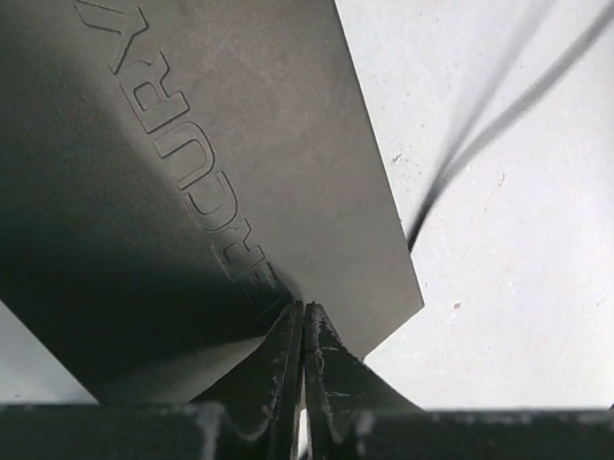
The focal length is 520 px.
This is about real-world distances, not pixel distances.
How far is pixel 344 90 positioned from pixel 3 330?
0.109 meters

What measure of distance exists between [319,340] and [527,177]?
17.0 cm

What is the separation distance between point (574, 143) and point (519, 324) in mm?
98

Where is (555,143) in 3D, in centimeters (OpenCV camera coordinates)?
(11.6, -4.0, 24.5)

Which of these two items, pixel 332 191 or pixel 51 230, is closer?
pixel 51 230

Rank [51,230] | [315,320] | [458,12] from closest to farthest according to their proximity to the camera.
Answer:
[51,230]
[315,320]
[458,12]

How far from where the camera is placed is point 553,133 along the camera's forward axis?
0.791 feet

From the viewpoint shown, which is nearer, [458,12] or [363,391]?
[363,391]

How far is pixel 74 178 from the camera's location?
0.106m

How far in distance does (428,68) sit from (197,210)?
10.6 centimetres

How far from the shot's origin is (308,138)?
13.9 cm

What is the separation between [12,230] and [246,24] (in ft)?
0.217

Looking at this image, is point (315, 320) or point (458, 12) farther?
point (458, 12)

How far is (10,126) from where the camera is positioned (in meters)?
0.097

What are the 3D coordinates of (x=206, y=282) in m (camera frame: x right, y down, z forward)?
(-0.026, 0.014, 0.133)

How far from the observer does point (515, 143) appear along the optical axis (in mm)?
228

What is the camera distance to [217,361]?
0.143 meters

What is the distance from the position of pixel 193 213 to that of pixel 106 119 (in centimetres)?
2.9

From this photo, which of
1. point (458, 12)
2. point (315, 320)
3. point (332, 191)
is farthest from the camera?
point (458, 12)

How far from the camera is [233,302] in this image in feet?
0.460

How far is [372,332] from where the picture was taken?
176 mm

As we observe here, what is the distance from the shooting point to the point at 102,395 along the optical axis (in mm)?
126

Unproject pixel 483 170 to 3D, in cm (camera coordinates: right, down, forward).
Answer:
(7.5, -2.5, 22.2)
